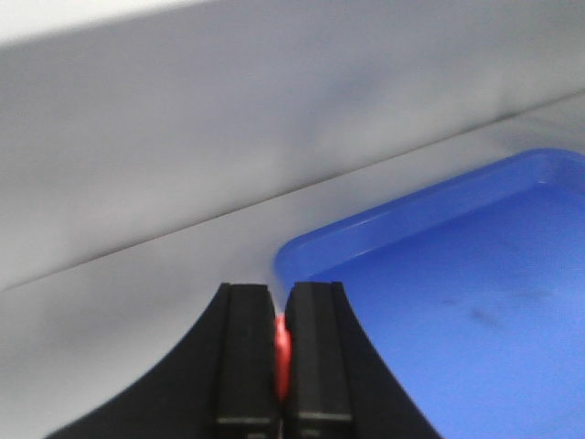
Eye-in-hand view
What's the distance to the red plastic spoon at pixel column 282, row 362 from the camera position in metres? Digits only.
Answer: 0.090
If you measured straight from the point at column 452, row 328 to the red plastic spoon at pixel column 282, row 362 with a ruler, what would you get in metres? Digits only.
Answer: 0.276
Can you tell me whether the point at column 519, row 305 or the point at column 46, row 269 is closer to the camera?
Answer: point at column 519, row 305
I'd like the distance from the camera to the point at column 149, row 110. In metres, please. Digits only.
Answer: 0.457
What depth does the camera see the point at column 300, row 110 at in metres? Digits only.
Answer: 0.518
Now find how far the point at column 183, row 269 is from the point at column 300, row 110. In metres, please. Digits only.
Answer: 0.220
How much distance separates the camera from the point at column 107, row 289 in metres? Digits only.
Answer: 0.446
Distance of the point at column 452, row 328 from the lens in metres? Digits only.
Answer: 0.329
